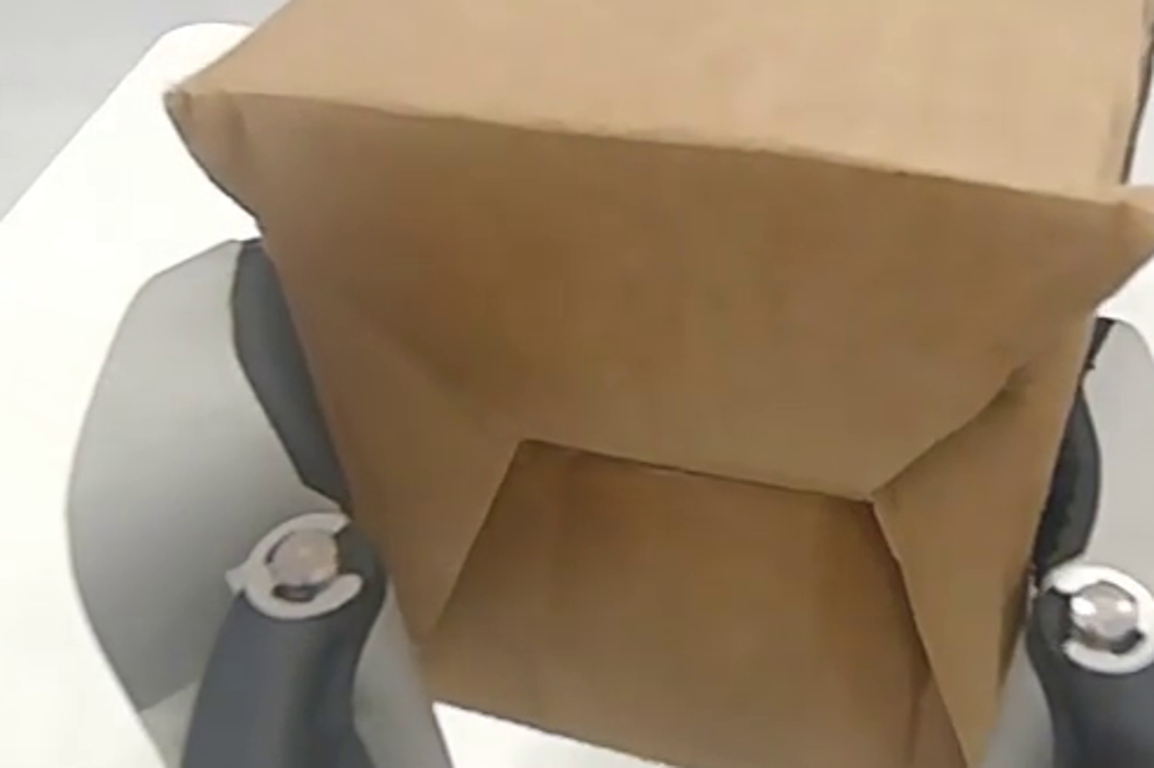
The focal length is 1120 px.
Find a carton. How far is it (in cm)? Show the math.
Location: (697, 87)
Opposite edges: (182, 138), (1074, 365)
Size in pixels = √((1074 - 182)² + (365 - 138)²) = 920 px
Physical size ≈ 7.4 cm
Depth = focal length · physical size / size in pixels = 1120 · 7.4 / 920 = 9.0 cm
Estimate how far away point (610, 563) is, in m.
0.124
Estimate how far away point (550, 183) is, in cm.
8.6
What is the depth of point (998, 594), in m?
0.098
